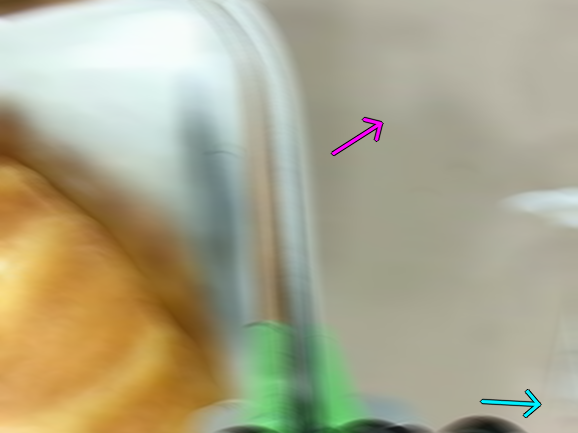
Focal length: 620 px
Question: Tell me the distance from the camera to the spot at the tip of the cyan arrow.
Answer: Approx. 0.392 m.

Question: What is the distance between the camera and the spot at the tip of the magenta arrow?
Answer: Approx. 0.364 m.

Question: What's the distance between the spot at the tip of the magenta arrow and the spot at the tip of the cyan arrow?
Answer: Approx. 0.219 m.

